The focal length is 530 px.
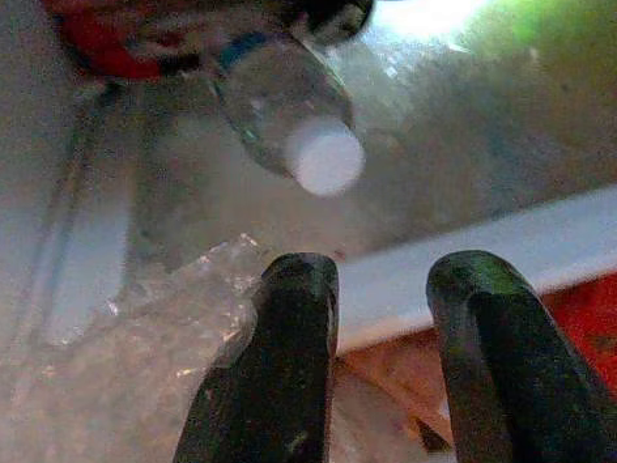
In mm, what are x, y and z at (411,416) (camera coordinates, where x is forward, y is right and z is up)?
(312, 62, -111)

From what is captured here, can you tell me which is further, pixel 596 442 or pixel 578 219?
pixel 578 219

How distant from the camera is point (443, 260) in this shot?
9.5 cm

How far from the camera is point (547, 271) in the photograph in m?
0.169

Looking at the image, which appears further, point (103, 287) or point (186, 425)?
point (103, 287)

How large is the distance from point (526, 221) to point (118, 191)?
17.4 cm

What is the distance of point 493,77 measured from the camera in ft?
0.949

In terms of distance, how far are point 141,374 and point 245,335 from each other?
0.225 feet

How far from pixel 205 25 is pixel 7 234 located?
153mm

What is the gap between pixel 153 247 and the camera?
0.766 ft

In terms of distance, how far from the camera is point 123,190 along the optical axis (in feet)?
0.802

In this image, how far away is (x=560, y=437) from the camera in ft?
0.181

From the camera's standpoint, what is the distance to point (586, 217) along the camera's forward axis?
18.0 cm

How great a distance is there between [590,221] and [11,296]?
194 millimetres

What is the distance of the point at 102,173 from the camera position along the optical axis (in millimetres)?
256

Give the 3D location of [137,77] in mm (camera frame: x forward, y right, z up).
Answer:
(311, -97, 88)

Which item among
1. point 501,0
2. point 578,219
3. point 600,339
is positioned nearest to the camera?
point 578,219
